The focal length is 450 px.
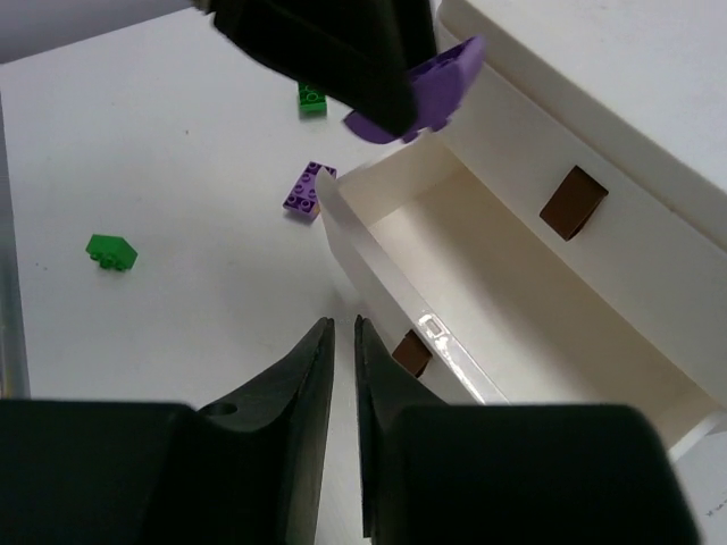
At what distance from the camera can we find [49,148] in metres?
0.534

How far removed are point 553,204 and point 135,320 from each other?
1.235 ft

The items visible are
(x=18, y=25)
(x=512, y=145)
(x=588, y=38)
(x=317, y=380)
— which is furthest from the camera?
(x=18, y=25)

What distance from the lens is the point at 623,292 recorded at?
9.09 inches

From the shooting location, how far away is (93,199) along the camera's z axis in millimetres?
492

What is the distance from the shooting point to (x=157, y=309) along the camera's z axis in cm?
42.4

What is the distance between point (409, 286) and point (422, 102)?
105mm

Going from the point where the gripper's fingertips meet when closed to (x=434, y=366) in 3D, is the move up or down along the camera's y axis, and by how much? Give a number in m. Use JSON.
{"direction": "down", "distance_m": 0.033}

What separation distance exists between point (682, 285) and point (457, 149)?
0.159 m

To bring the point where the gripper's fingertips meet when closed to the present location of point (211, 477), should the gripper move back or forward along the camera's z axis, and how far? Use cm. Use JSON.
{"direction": "back", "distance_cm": 10.4}

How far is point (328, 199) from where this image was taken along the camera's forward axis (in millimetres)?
290

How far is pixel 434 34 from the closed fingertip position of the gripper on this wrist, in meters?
0.144

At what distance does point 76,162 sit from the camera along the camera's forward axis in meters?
0.520

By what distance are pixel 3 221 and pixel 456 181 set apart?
0.486 metres

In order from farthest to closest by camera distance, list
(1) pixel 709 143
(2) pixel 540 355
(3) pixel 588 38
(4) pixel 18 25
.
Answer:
(4) pixel 18 25 > (2) pixel 540 355 > (3) pixel 588 38 > (1) pixel 709 143

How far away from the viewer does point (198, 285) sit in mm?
435

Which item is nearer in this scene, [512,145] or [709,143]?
[709,143]

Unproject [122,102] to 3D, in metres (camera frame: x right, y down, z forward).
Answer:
(-0.310, -0.226, 0.564)

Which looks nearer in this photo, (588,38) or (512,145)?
(588,38)

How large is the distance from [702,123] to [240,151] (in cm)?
44.7

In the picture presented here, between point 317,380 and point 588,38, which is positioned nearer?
point 317,380

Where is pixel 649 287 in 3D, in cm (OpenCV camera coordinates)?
(13.9, 0.4, 21.4)

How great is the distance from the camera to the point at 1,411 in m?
0.034

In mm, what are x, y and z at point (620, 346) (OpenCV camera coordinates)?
(173, 46, 297)

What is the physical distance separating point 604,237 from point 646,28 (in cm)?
10.2

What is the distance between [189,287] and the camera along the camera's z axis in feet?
1.424

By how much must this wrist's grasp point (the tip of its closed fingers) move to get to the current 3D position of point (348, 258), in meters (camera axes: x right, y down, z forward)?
(-0.004, -0.031, 0.155)
